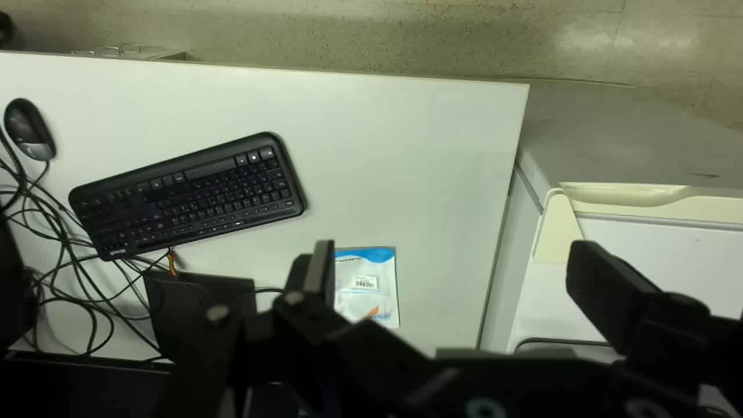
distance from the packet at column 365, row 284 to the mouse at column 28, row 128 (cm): 68.7
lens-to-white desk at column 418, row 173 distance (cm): 75.6
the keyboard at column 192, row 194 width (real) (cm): 16.7
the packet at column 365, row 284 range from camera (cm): 87.2
